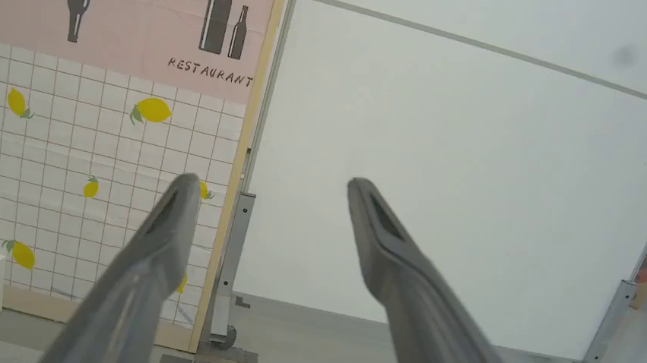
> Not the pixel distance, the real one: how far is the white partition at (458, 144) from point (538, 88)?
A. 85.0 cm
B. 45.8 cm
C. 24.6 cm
C
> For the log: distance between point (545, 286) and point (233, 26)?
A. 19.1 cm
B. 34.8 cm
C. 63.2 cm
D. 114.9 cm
D
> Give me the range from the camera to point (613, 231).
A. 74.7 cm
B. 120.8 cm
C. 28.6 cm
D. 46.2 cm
B
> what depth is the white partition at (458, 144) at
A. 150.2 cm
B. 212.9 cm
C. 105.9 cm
C
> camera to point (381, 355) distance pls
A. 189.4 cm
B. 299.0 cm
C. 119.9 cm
C
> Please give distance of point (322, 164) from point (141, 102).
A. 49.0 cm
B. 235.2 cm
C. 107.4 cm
A
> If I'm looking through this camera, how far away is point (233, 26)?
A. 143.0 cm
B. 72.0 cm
B
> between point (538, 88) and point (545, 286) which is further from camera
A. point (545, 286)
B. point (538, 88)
A
